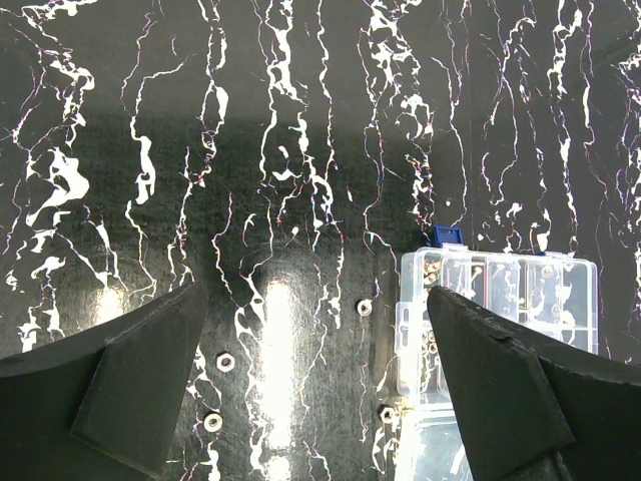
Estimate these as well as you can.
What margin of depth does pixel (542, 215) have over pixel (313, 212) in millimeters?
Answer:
about 77 millimeters
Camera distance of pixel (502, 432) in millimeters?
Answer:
about 91 millimeters
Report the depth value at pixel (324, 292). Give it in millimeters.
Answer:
about 334 millimeters
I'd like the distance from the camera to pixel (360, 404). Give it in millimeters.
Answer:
about 338 millimeters
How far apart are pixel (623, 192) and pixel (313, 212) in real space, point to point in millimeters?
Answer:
about 380 millimeters
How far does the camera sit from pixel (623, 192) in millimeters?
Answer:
about 453 millimeters
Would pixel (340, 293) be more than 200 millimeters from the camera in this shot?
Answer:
yes
